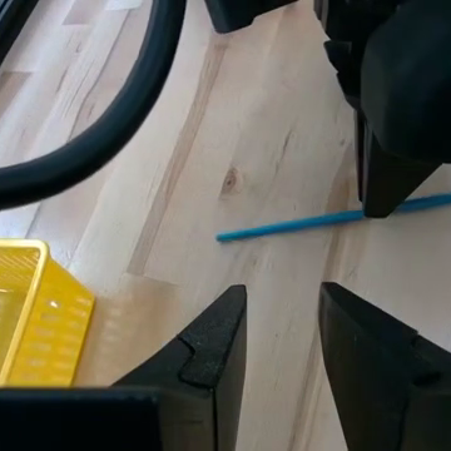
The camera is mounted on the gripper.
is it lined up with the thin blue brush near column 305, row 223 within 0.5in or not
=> no
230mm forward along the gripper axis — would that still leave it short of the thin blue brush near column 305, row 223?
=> no
